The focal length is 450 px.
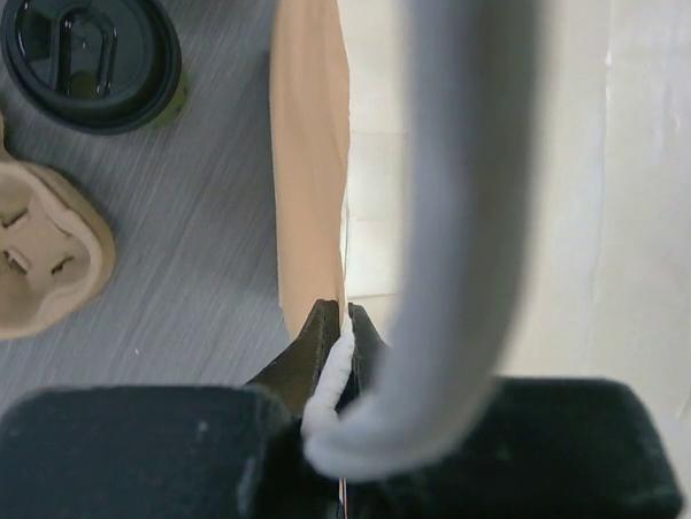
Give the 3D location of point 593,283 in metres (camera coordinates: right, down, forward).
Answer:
(0.278, 0.027, 0.500)

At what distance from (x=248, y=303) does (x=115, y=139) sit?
0.549 feet

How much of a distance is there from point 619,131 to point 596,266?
0.148m

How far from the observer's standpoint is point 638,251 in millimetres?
494

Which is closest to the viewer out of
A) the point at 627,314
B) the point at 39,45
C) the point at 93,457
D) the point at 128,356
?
the point at 93,457

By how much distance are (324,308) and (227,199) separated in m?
0.260

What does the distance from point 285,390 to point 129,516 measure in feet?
0.168

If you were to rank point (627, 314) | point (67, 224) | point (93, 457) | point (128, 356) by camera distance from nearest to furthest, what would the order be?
point (93, 457)
point (67, 224)
point (128, 356)
point (627, 314)

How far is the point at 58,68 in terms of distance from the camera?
0.767 feet

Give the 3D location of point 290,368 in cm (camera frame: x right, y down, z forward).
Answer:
(-1.1, 2.2, 9.1)

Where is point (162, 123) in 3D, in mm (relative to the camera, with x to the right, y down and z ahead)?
(-135, -100, 333)

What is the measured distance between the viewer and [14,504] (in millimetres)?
30

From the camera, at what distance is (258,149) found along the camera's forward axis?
37.0 cm

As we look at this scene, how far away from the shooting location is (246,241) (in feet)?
1.247

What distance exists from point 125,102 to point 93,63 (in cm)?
2.8

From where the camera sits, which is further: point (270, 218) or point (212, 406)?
point (270, 218)

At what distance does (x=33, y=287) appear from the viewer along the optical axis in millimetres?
336

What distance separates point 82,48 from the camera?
0.781 feet

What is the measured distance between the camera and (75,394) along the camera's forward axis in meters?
0.035

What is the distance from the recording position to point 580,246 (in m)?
0.499

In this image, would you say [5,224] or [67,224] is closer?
[67,224]

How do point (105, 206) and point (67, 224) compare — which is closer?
point (67, 224)

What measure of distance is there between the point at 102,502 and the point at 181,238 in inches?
14.32
